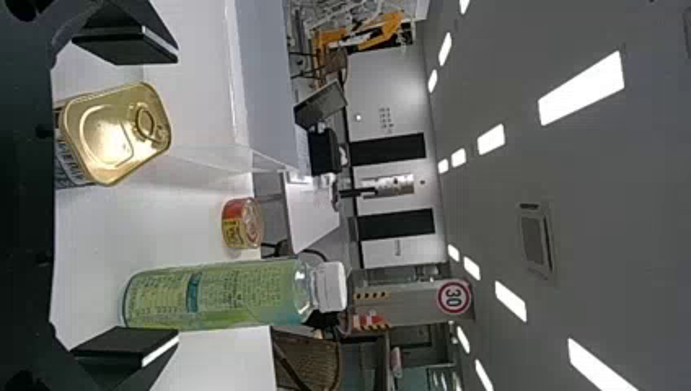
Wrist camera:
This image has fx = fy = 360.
- Does the photo show a bottle? Write 1 for yes and 0 for no.
= 1
- Depth estimate for point (616, 124), please. (Unit: feet)
= 7.9
- I want to know how far point (413, 351) is from the camera. (Unit: feet)
= 20.2
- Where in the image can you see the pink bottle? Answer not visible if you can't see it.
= not visible
